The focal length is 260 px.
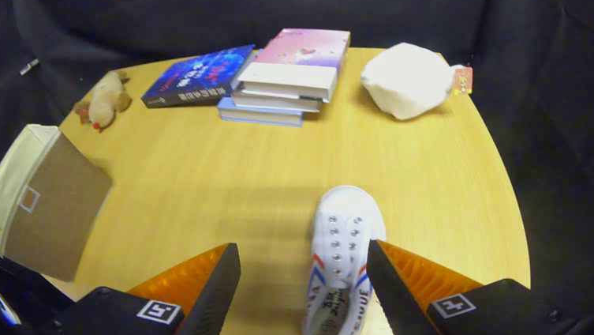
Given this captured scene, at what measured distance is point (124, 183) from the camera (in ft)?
1.385

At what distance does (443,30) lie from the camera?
0.620 meters

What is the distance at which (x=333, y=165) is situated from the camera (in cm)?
39.4

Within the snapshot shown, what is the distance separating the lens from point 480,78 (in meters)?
0.704

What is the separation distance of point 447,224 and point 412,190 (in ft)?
0.258

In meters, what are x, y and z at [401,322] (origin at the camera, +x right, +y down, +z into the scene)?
(0.043, 0.077, 0.084)

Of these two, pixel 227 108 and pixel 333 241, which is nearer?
pixel 333 241

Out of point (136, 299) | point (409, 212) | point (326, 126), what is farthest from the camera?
point (326, 126)

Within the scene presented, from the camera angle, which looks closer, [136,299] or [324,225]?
[136,299]

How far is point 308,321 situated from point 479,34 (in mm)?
1002

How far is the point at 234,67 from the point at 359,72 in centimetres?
29.2

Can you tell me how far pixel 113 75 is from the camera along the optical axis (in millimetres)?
615

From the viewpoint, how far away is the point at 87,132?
1.817ft

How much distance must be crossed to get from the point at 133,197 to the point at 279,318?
0.334m

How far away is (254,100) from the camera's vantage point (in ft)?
1.463

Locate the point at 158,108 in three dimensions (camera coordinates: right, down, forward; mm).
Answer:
(-344, -158, 559)

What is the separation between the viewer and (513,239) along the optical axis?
0.255m

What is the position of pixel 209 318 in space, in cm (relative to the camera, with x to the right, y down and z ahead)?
(-3.5, 7.1, 8.4)

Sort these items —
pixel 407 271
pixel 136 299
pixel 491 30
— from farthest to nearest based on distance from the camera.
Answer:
pixel 491 30 > pixel 407 271 > pixel 136 299

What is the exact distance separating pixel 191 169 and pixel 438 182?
0.404m

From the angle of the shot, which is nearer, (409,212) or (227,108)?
(409,212)

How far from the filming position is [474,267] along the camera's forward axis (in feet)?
0.818

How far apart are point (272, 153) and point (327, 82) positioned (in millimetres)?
160
